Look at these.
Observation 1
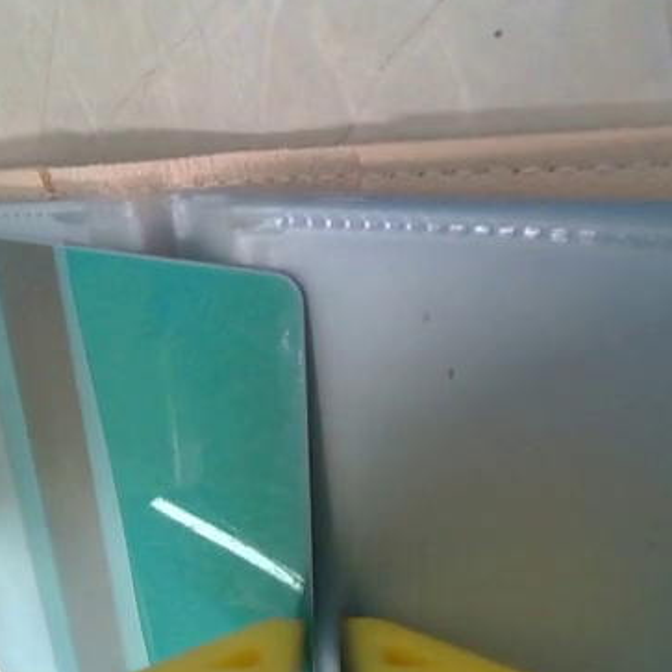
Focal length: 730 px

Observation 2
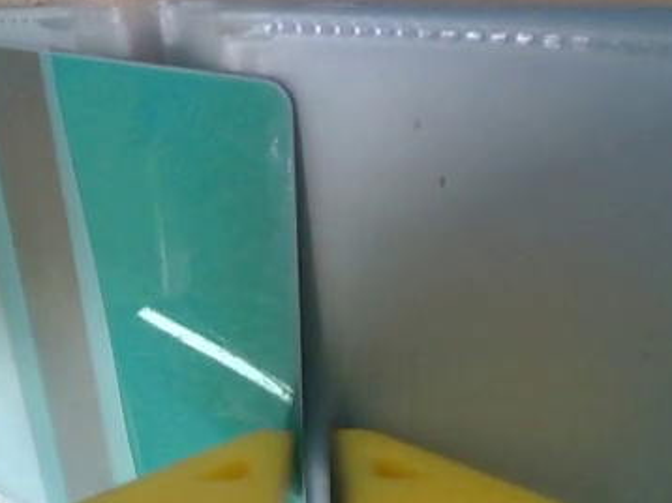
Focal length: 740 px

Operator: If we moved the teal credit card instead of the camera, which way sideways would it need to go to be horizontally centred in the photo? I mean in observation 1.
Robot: right
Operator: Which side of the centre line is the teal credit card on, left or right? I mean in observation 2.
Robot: left
